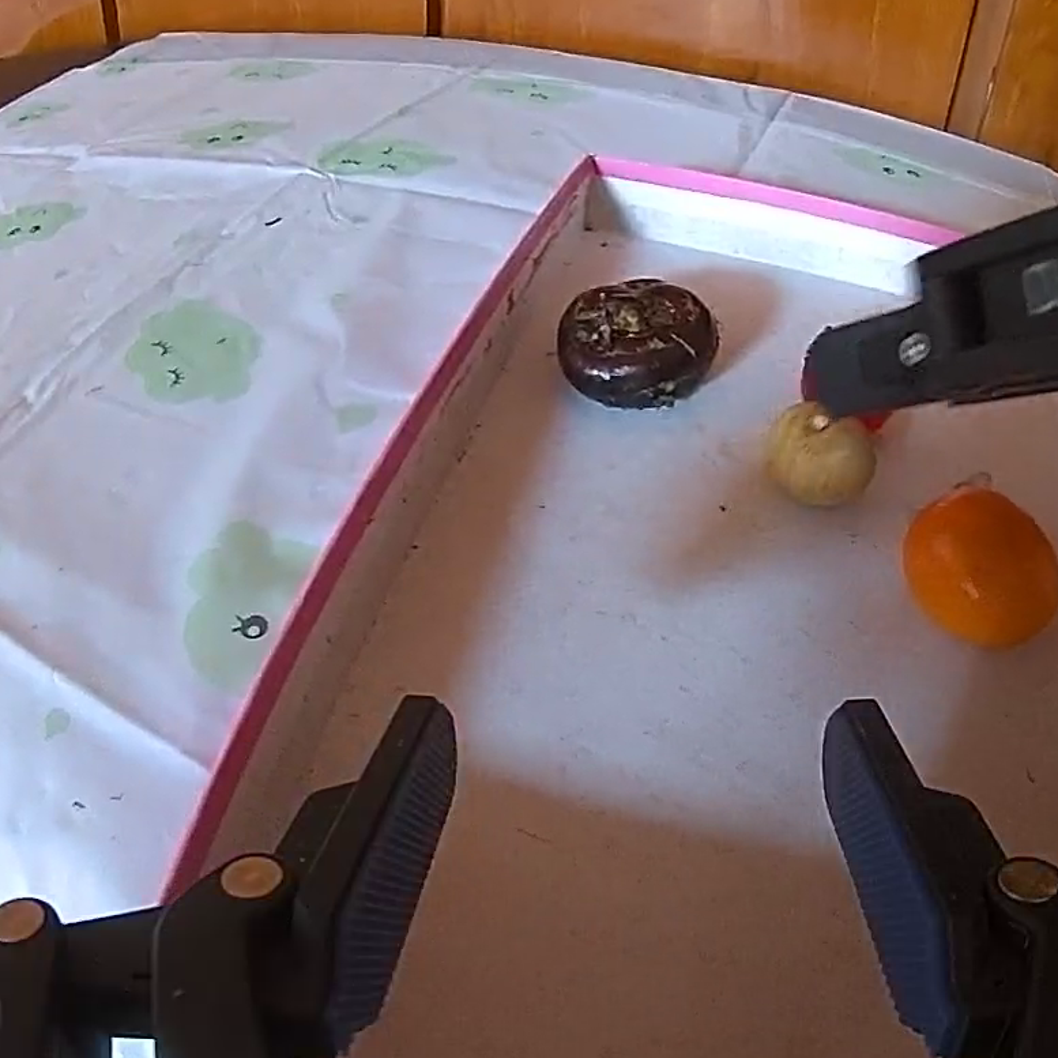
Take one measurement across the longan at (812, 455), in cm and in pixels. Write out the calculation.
Real size ≈ 2.9 cm
Opposite edges: (767, 438), (871, 479)
Apparent size = √((871 − 767)² + (479 − 438)²) = 112 px
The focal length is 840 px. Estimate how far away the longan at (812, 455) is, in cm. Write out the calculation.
Distance from the camera = focal length × real size / apparent size = 840 × 2.9 / 112 = 21.8 cm
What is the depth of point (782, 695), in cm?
17.8
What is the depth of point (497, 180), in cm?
34.6
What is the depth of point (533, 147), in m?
0.377
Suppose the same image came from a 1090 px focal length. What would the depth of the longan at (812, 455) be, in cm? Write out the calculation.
Distance from the camera = focal length × real size / apparent size = 1090 × 2.9 / 112 = 28.2 cm
